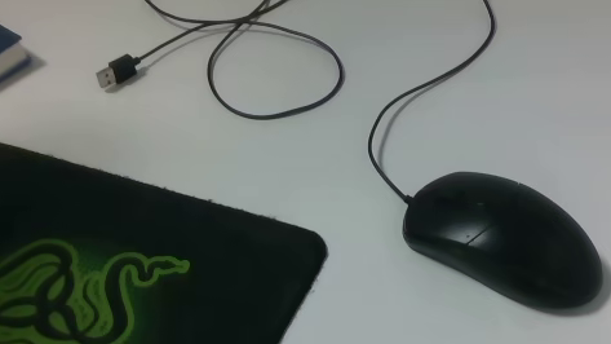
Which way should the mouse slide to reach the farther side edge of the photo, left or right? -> left
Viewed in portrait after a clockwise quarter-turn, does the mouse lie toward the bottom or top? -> bottom
